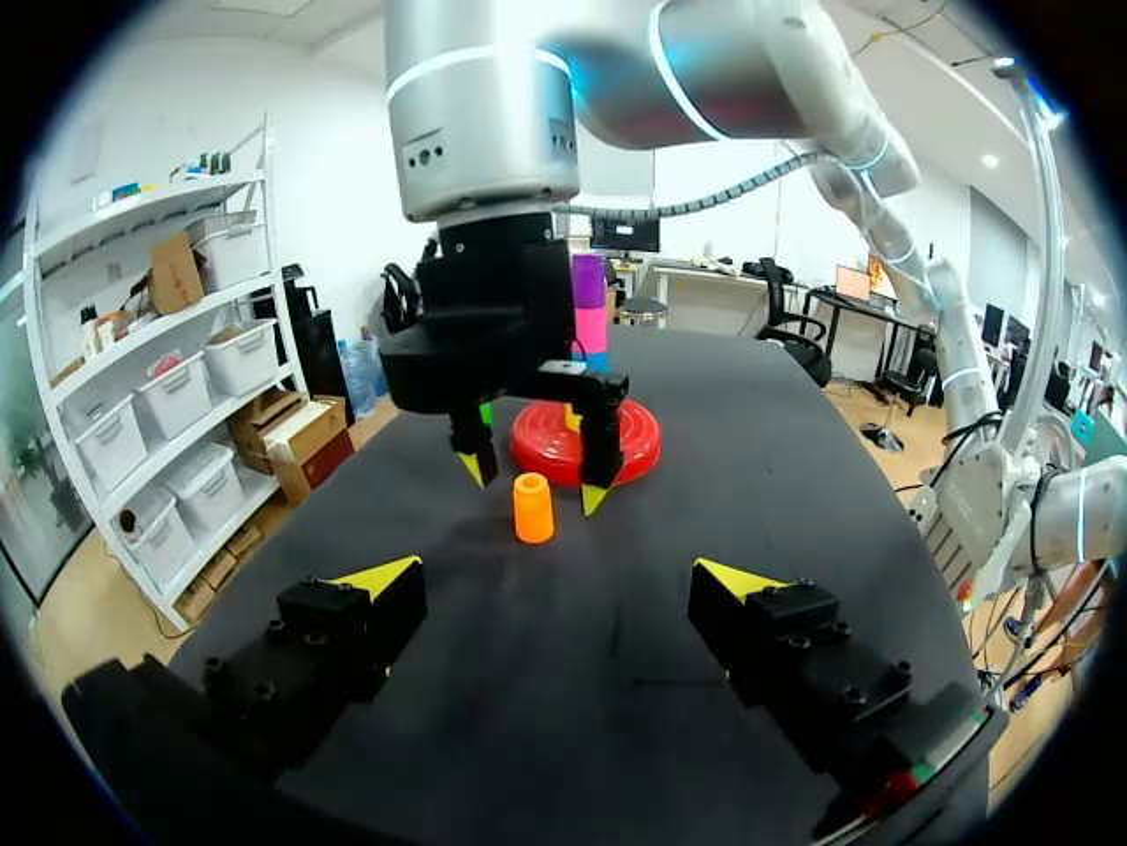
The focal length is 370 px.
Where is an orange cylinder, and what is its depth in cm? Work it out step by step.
Location: (534, 519)
Endpoints: (530, 472), (536, 543)
Size in pixels = √((536 - 530)² + (543 - 472)²) = 71 px
True size ≈ 6.0 cm
Distance from the camera = focal length × true size / size in pixels = 370 × 6.0 / 71 = 31.3 cm
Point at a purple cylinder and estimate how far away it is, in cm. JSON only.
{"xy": [589, 272], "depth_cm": 30.5}
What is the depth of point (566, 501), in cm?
35.2
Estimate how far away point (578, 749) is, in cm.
15.1
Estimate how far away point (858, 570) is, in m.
0.243
